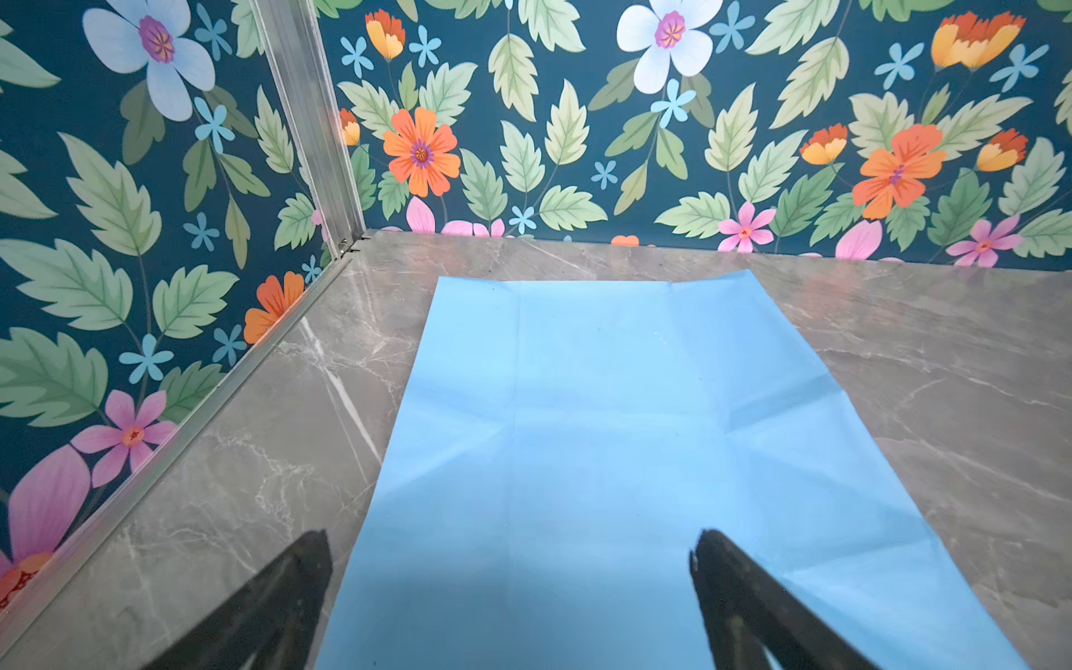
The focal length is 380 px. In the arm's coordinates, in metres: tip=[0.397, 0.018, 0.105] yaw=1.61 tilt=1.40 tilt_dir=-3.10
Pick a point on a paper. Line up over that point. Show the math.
Paper: pixel (616, 417)
Where the gripper would land: below the image
Offset right in the image ≈ 0.067 m
Offset up in the image ≈ 0.120 m
Image right, in the arm's axes = (cos(yaw), sin(yaw)) = (cos(1.61), sin(1.61)) = (-0.039, 0.999)
Image up, in the arm's axes = (-sin(yaw), cos(yaw)) = (-0.999, -0.039)
Move = offset right × image right + offset up × image up = 0.067 × (-0.039, 0.999) + 0.120 × (-0.999, -0.039) = (-0.122, 0.062) m
New position = tip + move = (0.397, 0.018) + (-0.122, 0.062) = (0.275, 0.080) m
Length of the move = √((-0.122)² + 0.062²) = 0.137 m
Lined up before the move (within 0.02 m)? 0.137 ≥ 0.02, so no
